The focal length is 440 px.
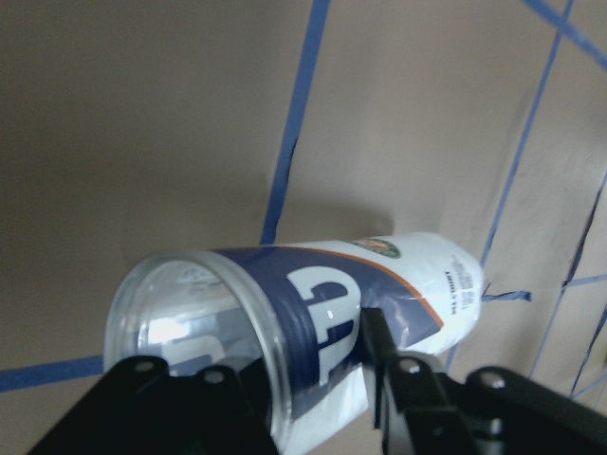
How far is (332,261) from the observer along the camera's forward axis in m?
0.16

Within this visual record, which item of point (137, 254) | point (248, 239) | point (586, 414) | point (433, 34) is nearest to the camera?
point (586, 414)

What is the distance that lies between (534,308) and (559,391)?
28.6 centimetres

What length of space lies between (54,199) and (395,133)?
18.6cm

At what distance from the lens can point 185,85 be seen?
180 millimetres

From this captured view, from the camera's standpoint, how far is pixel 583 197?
50.4cm

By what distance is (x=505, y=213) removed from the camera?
0.40m

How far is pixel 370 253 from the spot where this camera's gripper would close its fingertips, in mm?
37

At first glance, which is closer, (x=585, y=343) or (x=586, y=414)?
(x=586, y=414)

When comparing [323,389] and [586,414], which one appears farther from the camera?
[323,389]

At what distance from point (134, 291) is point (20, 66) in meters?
0.08

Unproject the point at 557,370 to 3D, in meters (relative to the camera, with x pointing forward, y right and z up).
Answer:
(0.666, 0.370, -0.217)

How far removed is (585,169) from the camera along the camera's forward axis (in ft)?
1.57

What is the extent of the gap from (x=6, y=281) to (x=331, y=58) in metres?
0.17

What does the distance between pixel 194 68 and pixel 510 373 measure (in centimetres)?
15.6

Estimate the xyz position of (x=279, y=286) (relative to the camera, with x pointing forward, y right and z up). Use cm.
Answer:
(13.3, -1.0, -1.8)

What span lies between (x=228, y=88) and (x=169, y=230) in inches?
2.65

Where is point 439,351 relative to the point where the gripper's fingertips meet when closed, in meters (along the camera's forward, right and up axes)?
(0.047, 0.048, -0.019)

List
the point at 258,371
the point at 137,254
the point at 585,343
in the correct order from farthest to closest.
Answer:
the point at 585,343
the point at 137,254
the point at 258,371

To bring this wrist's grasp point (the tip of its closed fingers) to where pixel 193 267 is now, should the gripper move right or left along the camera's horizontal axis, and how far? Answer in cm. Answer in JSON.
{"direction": "left", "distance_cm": 5.6}

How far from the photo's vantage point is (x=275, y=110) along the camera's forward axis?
210 mm

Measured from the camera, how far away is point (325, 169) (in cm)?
24.3

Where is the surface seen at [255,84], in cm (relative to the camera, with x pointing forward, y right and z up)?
(20.0, -2.5, 6.4)

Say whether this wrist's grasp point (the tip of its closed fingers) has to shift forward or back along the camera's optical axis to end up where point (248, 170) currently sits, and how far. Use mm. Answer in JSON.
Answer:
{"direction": "forward", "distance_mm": 53}

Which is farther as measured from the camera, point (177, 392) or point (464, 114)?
point (464, 114)

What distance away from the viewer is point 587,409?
9.3cm

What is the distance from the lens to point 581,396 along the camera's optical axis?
2.698ft
